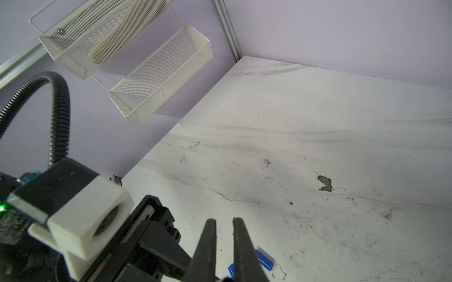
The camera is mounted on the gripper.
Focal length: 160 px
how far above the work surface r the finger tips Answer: 9.8 inches
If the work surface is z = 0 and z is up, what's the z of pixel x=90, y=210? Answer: 11.6 inches
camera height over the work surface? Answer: 13.5 inches
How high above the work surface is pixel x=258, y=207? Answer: 0.0 inches
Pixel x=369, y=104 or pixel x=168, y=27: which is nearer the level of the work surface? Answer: Pixel x=369, y=104
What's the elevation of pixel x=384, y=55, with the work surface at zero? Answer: 1.9 inches
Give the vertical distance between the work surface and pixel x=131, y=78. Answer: 8.4 inches
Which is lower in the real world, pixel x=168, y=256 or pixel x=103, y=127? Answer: Pixel x=103, y=127
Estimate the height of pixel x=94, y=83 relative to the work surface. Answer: 10.4 inches
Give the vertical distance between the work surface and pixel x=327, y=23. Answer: 4.4 inches
